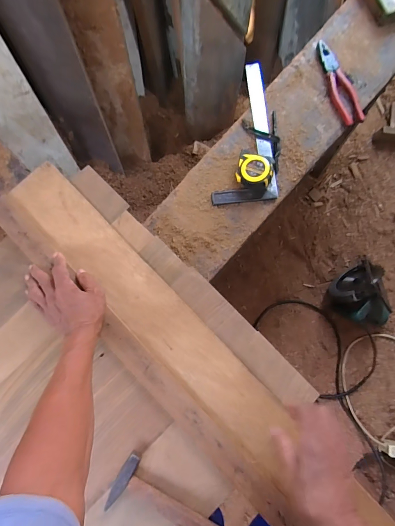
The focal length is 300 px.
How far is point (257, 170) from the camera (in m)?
0.575
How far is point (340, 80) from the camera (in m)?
0.629
